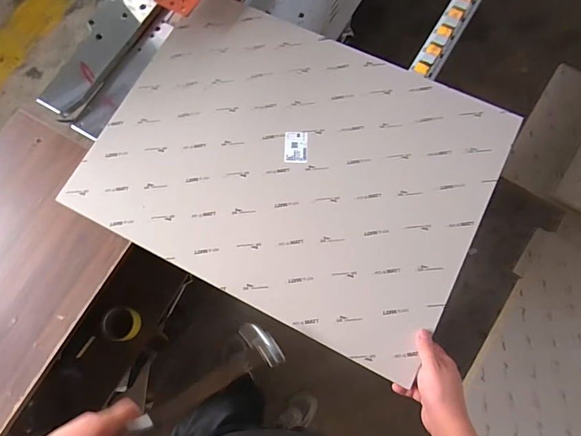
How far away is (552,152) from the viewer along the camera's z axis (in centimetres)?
122.3

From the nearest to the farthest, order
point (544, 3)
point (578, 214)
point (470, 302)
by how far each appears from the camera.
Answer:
point (578, 214), point (470, 302), point (544, 3)

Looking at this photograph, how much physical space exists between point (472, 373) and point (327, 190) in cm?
74.9

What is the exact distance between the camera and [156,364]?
1371mm

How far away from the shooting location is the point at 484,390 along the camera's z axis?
1.042 metres

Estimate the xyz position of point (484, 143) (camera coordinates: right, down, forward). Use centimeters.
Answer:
(33.9, -12.8, 71.4)

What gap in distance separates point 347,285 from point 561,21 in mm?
1809

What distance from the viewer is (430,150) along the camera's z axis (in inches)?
28.17

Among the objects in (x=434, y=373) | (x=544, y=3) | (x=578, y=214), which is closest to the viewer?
(x=434, y=373)

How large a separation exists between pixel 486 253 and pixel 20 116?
156.3 cm

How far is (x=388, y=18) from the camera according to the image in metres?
1.765

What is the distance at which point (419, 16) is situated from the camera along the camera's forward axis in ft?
5.535

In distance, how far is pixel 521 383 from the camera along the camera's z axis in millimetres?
1051

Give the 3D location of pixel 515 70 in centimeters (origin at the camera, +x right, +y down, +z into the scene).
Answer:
(103.1, -67.6, 190.5)

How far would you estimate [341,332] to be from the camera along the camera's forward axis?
24.03 inches

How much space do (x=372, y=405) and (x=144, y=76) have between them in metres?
1.275

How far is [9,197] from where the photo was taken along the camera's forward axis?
26.92 inches

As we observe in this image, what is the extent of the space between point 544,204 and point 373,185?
0.963 meters

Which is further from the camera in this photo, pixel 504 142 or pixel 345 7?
pixel 345 7

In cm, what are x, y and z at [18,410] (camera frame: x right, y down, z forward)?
(-44.5, 31.5, 58.4)

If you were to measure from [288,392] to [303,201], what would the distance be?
102.8cm

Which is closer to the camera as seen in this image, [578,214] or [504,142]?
[504,142]
